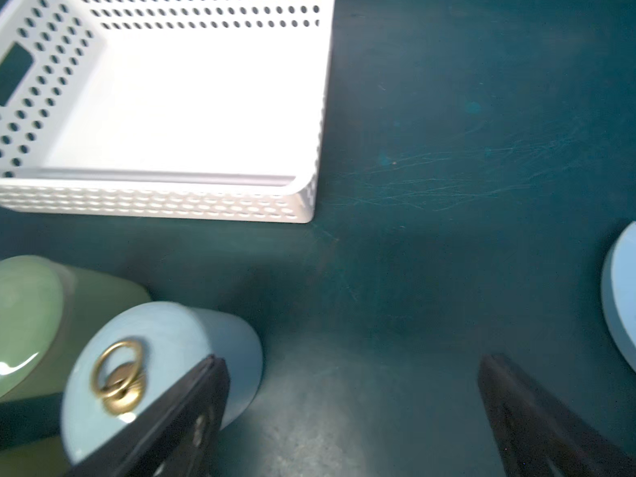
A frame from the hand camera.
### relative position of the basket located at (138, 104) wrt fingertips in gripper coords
Left: 10.1 in, then up: 2.3 in, then forward: 11.4 in

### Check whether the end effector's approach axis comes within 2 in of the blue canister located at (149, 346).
No

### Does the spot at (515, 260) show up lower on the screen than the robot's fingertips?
No

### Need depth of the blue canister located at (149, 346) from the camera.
5.8 in

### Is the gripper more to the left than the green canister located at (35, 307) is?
No

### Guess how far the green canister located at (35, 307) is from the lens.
6.5 in

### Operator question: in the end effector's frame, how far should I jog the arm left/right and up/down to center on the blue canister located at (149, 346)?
Left: 4.3 in, then down: 1.4 in

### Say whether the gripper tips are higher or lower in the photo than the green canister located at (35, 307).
Lower

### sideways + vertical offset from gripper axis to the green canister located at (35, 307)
Left: 7.5 in, then down: 1.1 in

